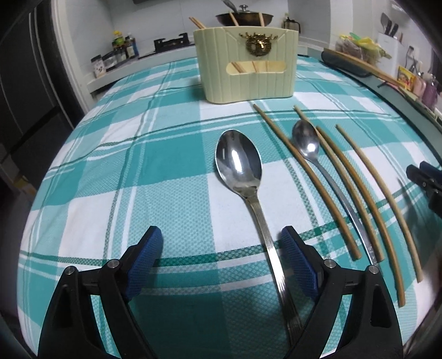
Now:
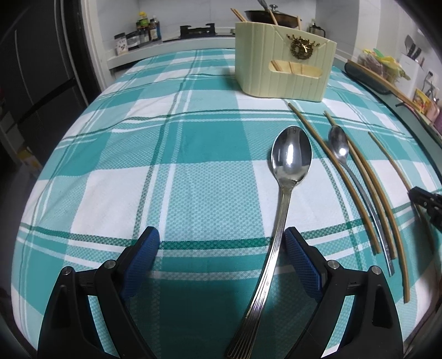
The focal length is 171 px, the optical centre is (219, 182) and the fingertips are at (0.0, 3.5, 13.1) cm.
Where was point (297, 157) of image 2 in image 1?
[245, 163]
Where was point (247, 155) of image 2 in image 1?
[203, 168]
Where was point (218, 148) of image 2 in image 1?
[175, 166]
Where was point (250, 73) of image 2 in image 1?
[210, 80]
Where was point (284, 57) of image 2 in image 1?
[241, 57]
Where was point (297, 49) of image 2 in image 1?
[253, 46]
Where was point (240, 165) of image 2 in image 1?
[194, 180]
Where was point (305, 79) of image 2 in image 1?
[268, 76]
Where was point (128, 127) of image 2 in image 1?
[101, 154]
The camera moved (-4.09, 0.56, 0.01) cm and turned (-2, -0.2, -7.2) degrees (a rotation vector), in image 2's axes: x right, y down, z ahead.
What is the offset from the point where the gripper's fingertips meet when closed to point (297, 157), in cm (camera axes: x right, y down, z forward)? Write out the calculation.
In image 1: (245, 163)
Lens distortion: too large to triangulate
Depth by eye ≈ 14.2 cm
Right of the camera ≈ 7.1 cm
Down from the camera ≈ -2.3 cm
Offset = (right, down, depth) − fingertips = (7.1, -2.3, 14.2) − (0.0, 3.5, 13.1) = (7.1, -5.8, 1.1) cm
Is that point where the fingertips would close? no
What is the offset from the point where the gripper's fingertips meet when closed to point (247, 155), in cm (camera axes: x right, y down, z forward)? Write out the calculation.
In image 1: (203, 168)
Lens distortion: small
Without the rotation = (203, 168) rotated by (2, 0.2, 7.2) degrees = (206, 160)
Parallax in x = 206 − 247 = -41 px
Pixels from centre = 206 − 219 = -13 px
Depth = (focal length × move right − pixels from centre × move ahead) ÷ parallax = (171 × (-4.09) − (-13) × 0.01) ÷ (-41) = (-699.39 − (-0.13)) ÷ (-41) = -699.26 ÷ (-41) = 17.1 cm
Right of the camera ≈ 2.9 cm
Down from the camera ≈ -2.8 cm
Offset = (right, down, depth) − fingertips = (2.9, -2.8, 17.1) − (0.0, 3.5, 13.1) = (2.9, -6.3, 4.0) cm
Is that point where the fingertips would close? no
